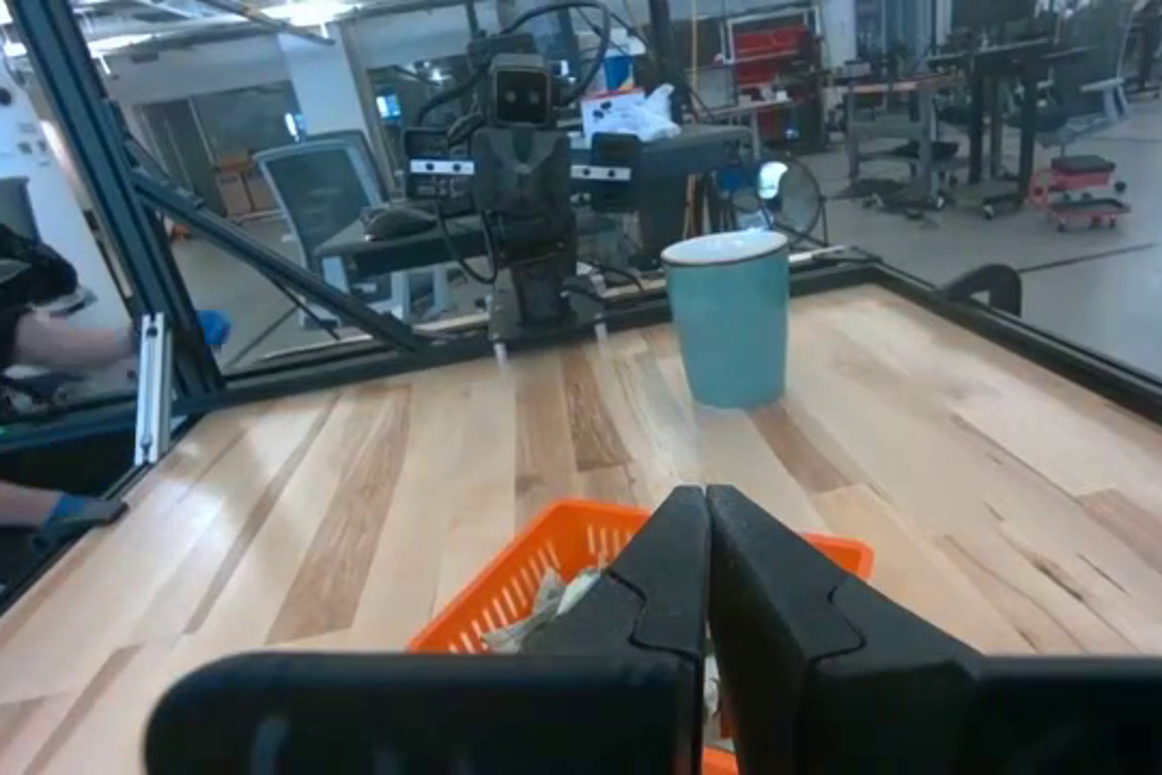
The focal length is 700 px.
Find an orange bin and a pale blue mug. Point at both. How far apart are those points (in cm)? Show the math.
Orange bin: pixel (575, 537), depth ≈ 34.1 cm
Pale blue mug: pixel (728, 268), depth ≈ 49.0 cm
Gap across the image ≈ 18.3 cm
Depth gap = 49.0 − 34.1 = 14.9 cm
Distance = √(gap across the image² + depth gap²) = √(18.3² + 14.9²) = 23.6 cm
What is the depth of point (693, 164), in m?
1.28
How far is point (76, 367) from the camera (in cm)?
76.9
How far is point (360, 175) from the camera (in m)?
2.50
